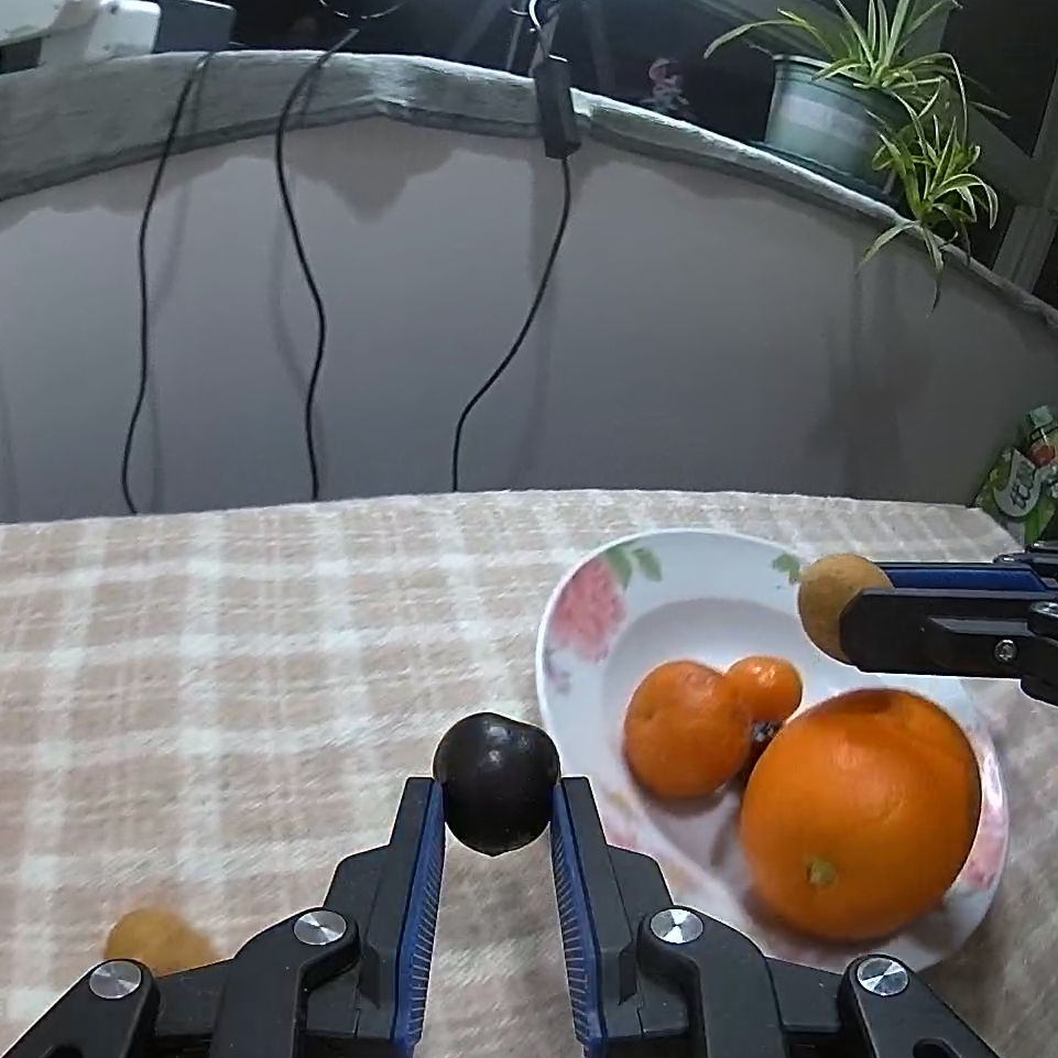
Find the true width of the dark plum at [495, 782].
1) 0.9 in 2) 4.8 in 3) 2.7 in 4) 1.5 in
1

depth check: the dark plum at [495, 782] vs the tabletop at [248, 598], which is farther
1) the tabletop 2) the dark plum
1

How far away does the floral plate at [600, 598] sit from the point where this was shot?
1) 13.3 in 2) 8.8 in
2

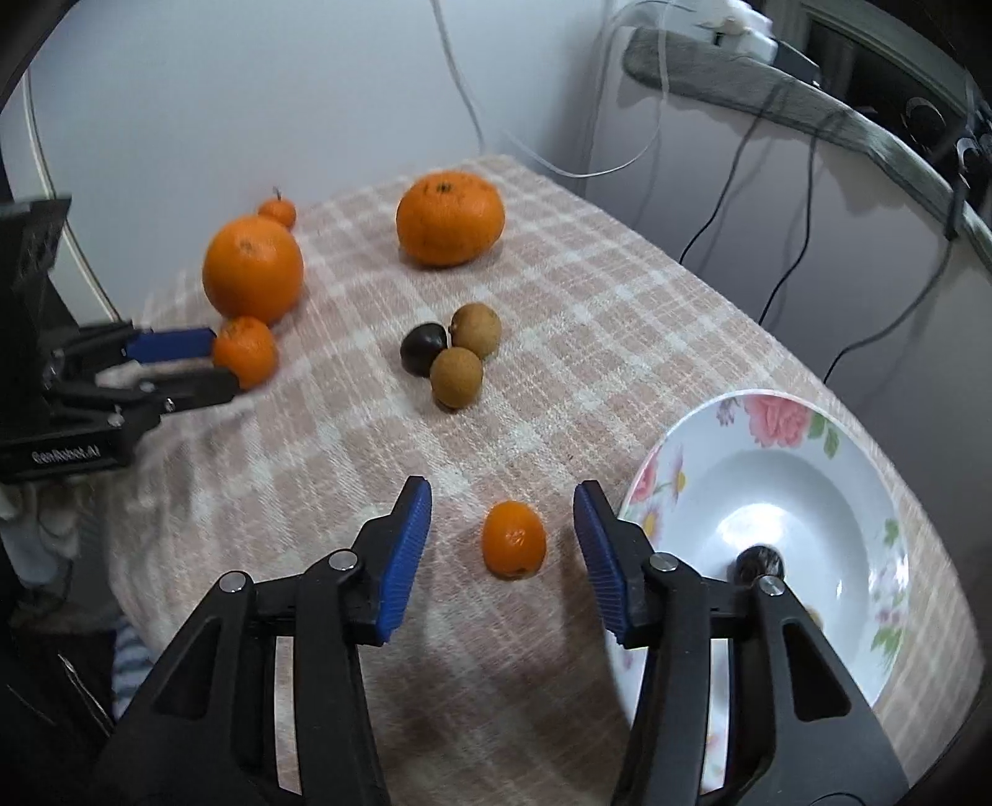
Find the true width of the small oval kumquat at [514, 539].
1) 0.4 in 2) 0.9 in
2

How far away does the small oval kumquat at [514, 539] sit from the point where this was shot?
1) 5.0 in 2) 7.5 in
1

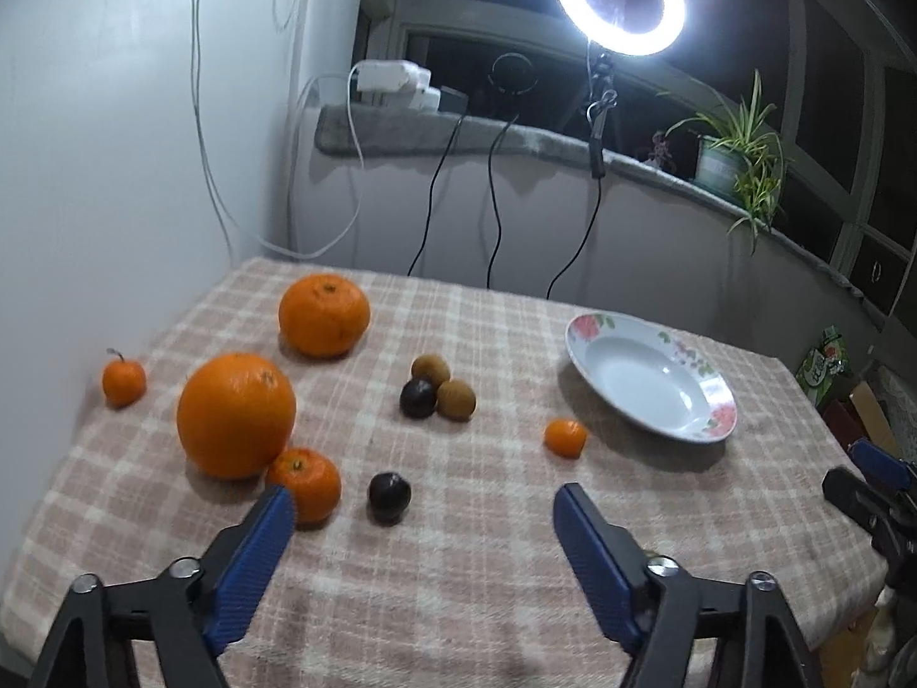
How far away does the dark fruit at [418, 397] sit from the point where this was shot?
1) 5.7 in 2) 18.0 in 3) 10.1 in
3

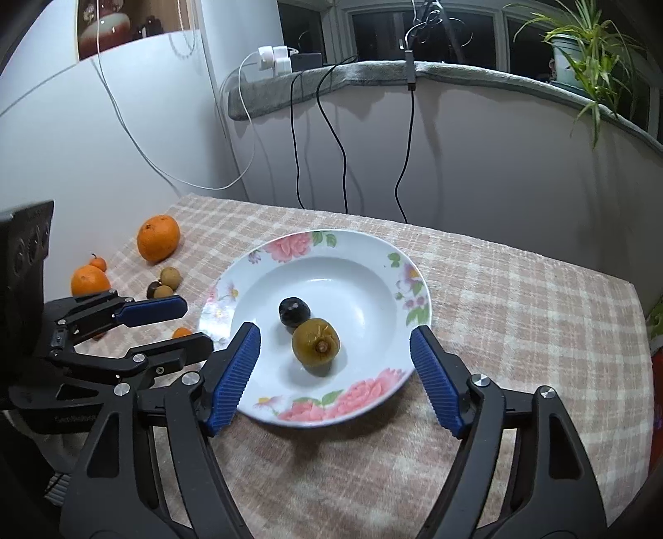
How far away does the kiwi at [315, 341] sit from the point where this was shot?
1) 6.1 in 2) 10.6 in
1

